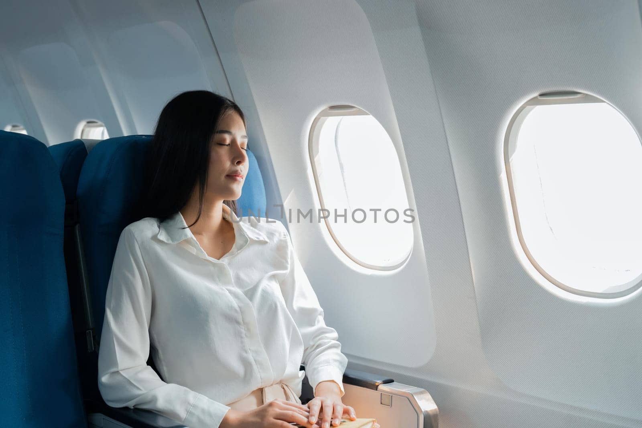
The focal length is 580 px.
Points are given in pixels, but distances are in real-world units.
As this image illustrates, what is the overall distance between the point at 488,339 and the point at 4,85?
4.44 meters

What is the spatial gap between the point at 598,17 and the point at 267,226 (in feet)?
4.66

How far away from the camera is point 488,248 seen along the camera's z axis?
2586 mm

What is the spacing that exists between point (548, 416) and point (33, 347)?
2012 mm

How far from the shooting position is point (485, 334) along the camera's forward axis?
103 inches

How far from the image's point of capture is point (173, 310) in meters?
1.98

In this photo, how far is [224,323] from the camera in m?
2.02

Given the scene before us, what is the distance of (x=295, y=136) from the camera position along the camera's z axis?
3.11 m

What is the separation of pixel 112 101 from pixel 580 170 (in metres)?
3.18

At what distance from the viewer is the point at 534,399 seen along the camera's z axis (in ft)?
8.17

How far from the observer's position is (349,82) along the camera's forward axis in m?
2.73

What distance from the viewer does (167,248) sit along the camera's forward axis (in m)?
2.03

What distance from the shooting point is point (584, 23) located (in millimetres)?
1944

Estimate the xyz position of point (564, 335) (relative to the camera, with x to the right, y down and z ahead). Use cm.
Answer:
(102, 51, 243)

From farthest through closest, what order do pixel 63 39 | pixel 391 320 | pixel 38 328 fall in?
pixel 63 39, pixel 391 320, pixel 38 328

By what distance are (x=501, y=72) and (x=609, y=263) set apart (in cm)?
99

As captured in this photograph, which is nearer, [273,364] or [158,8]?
[273,364]

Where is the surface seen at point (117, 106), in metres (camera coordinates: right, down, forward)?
(-1.49, -0.79, 4.23)

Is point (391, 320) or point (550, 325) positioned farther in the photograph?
point (391, 320)

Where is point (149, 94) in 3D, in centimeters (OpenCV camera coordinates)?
(-118, -82, 396)

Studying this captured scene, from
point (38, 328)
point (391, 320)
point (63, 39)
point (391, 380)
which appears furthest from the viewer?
point (63, 39)

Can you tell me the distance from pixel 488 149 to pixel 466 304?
70cm

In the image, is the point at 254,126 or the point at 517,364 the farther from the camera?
the point at 254,126
